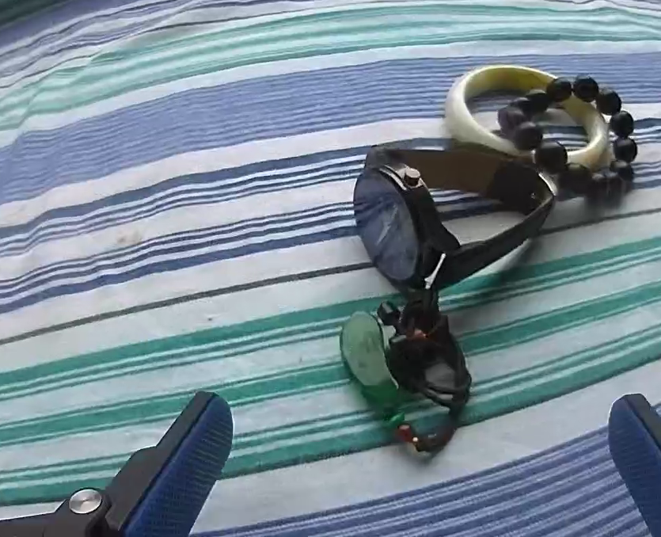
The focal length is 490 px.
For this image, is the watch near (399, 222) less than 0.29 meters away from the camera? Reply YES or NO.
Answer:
YES
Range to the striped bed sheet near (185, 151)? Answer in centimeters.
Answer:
Its depth is about 20.8 centimeters.
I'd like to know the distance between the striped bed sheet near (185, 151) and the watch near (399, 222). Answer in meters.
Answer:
About 0.114 meters, straight-line.
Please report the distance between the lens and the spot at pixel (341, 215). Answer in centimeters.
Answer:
The spot at pixel (341, 215) sits about 18.3 centimeters away.
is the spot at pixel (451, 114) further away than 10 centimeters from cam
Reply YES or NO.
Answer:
YES
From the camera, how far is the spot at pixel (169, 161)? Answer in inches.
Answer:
8.1 inches, roughly.
